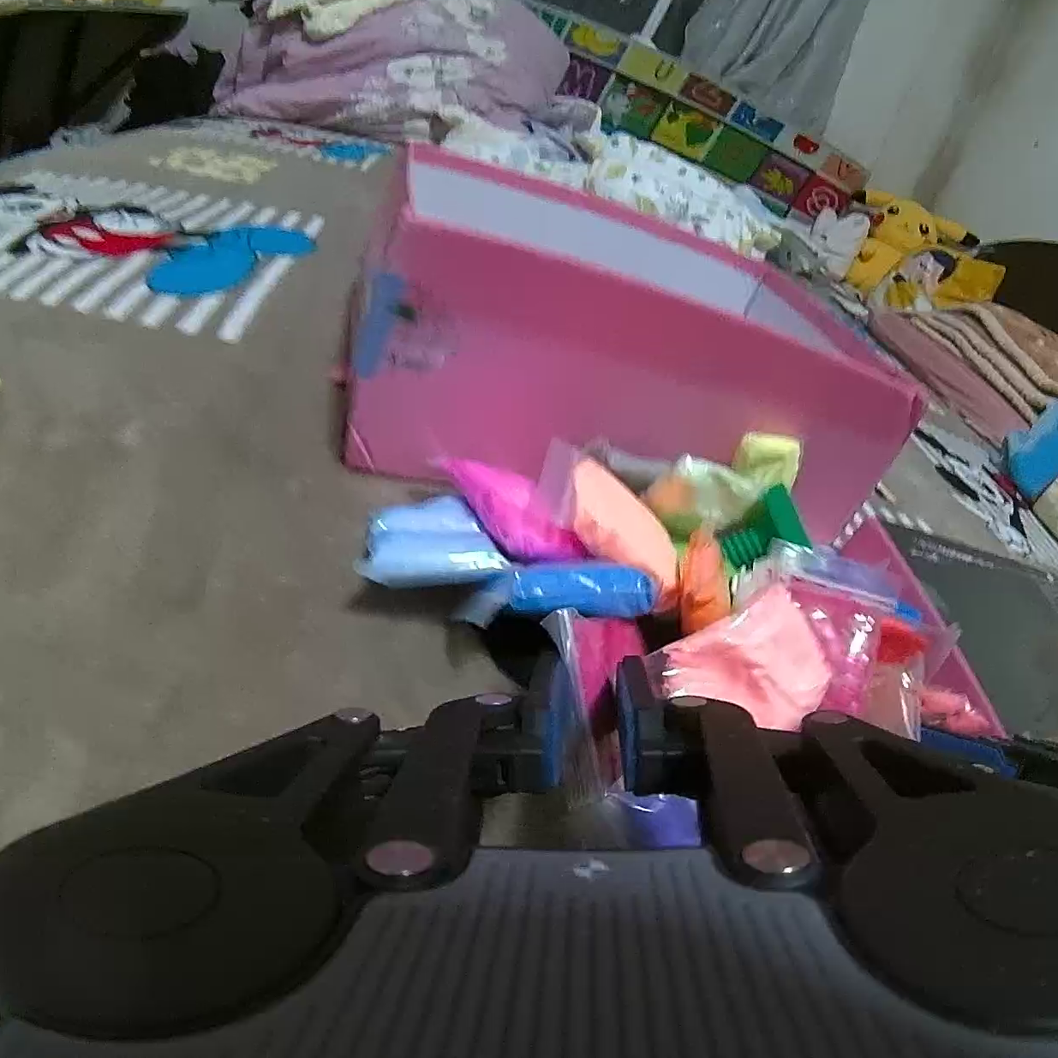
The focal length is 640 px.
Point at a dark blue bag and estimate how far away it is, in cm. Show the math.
Position in the image: (577, 592)
Opposite edges: (471, 597), (657, 587)
Size in pixels = sqrt((657 - 471)^2 + (597 - 587)^2) = 186 px
True size ≈ 5.6 cm
Depth = focal length * true size / size in pixels = 640 * 5.6 / 186 = 19.3 cm
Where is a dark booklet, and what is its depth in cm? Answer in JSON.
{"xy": [1049, 656], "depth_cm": 32.0}
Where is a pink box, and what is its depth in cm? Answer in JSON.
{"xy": [594, 348], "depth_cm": 24.0}
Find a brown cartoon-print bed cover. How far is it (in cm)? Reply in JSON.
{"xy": [123, 476], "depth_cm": 18.8}
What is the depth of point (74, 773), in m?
0.111
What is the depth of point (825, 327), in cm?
38.9
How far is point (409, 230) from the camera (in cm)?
19.6
